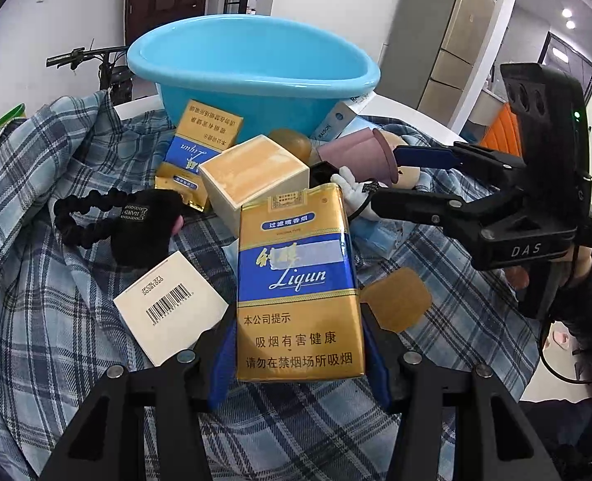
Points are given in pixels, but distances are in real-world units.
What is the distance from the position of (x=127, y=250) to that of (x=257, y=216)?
10.4 cm

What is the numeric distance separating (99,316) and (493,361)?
30.4cm

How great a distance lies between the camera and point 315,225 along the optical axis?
0.357 feet

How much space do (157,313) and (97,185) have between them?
6.21 inches

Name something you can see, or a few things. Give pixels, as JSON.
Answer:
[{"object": "plaid cloth", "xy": [43, 294]}]

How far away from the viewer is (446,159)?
175 millimetres

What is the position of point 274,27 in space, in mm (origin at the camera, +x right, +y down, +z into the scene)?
(-37, -353, 309)

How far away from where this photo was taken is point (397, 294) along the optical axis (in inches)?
6.89

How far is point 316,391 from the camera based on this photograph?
137 millimetres

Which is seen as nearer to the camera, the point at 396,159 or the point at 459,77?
the point at 396,159

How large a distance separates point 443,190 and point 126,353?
353 mm

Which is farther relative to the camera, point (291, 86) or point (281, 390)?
point (291, 86)

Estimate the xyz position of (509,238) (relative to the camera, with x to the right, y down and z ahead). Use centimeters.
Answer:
(10.2, -0.1, 8.9)

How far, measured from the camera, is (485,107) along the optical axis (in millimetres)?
1819

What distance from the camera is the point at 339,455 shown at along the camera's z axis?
105 mm

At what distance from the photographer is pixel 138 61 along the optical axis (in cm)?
15.4

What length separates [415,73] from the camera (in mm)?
1352
